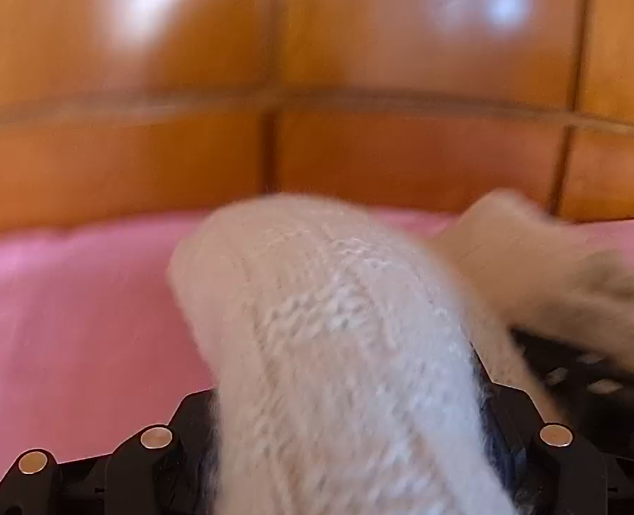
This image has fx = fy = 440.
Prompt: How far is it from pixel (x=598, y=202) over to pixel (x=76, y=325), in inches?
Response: 26.1 inches

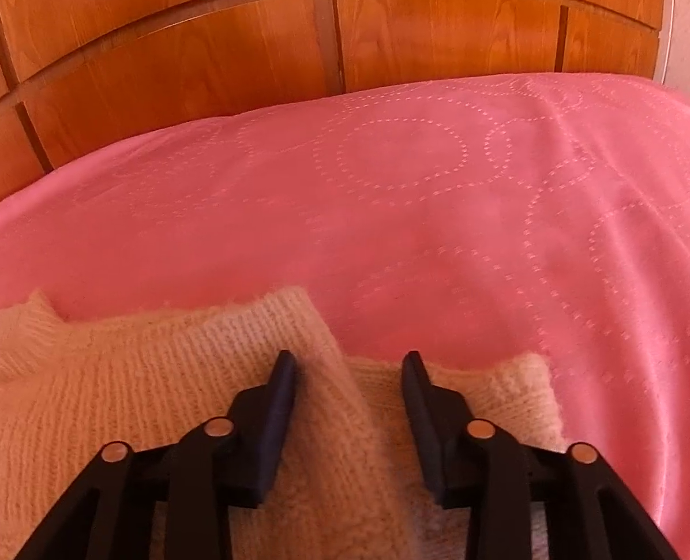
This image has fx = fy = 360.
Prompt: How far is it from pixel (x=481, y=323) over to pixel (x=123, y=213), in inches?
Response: 9.6 inches

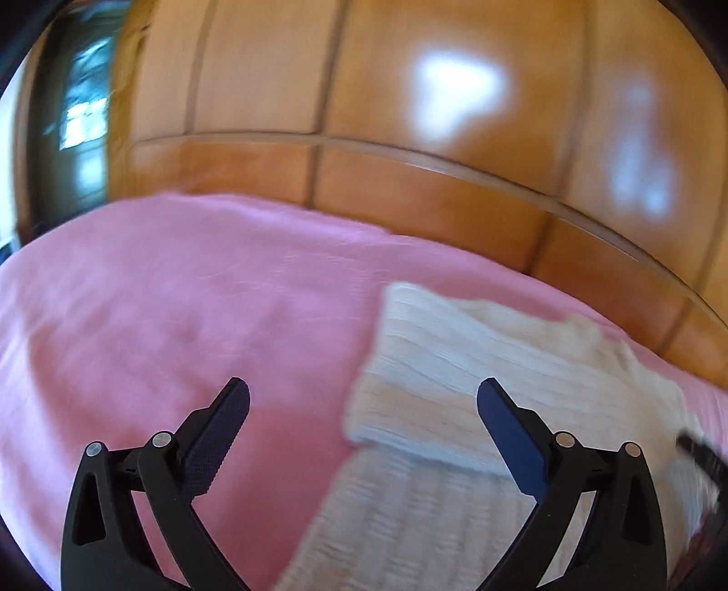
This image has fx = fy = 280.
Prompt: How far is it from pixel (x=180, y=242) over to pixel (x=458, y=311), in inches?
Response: 14.5 inches

